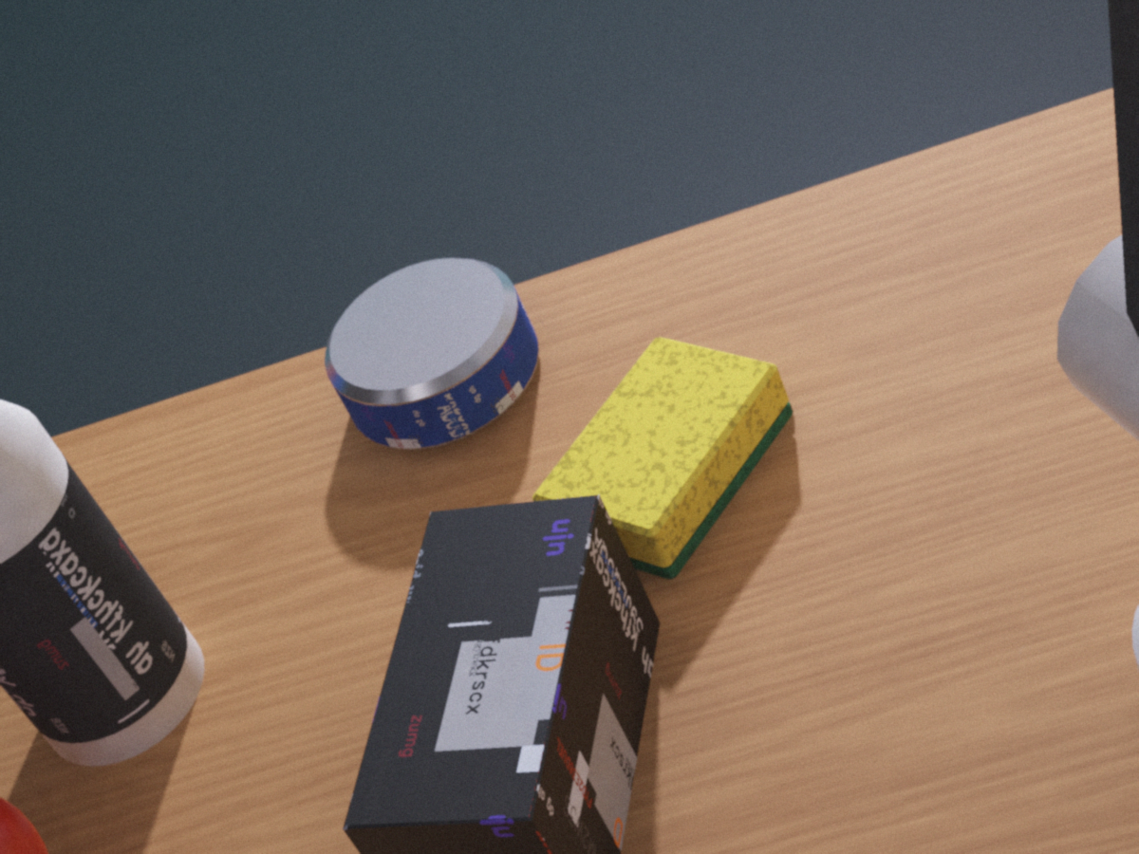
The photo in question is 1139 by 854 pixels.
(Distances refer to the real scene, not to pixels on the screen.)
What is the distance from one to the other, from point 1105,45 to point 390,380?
1.45 meters

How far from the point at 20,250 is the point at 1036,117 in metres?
1.84

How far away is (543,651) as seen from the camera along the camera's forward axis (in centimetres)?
66.0

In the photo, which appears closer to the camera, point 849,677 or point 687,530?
point 849,677

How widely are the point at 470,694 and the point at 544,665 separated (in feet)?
0.08

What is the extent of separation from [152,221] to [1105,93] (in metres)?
1.74

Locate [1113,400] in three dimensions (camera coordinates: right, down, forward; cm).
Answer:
(14.4, -0.7, 55.2)

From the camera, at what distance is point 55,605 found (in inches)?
28.98

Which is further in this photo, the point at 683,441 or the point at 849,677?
the point at 683,441

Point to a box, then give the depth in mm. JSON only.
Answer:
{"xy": [511, 689], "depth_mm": 654}

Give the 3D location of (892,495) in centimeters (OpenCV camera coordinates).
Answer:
(11.6, 2.5, 75.5)

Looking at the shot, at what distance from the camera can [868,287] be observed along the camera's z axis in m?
0.84

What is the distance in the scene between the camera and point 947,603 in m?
0.71

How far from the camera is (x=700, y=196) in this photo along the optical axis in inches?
84.42

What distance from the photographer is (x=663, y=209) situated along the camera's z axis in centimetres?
215.0

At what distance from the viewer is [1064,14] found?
2.16 metres

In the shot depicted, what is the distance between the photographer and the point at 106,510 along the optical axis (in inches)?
35.32

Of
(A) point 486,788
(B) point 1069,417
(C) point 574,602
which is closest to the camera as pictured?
(A) point 486,788
